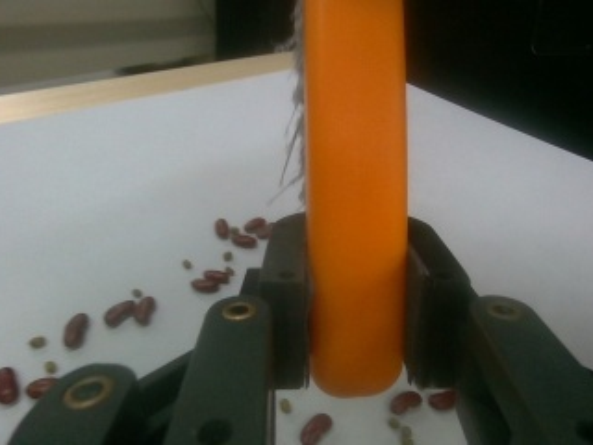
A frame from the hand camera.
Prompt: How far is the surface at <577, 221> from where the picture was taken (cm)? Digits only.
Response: 33.1

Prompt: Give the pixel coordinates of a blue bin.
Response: No blue bin visible.

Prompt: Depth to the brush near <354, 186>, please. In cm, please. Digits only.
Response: 8.0

